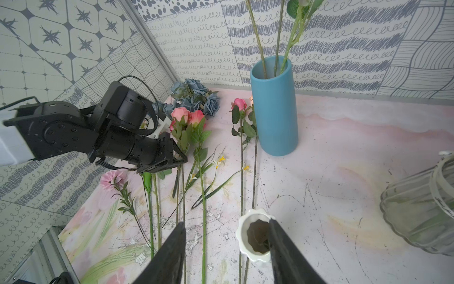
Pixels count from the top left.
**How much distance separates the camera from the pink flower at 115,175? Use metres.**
0.535 m

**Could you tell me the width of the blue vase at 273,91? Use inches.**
3.1 in

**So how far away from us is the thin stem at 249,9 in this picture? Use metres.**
0.267 m

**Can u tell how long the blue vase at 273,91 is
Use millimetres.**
215 mm

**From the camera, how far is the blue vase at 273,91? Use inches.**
10.7 in

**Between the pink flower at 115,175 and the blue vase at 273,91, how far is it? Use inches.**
21.9 in

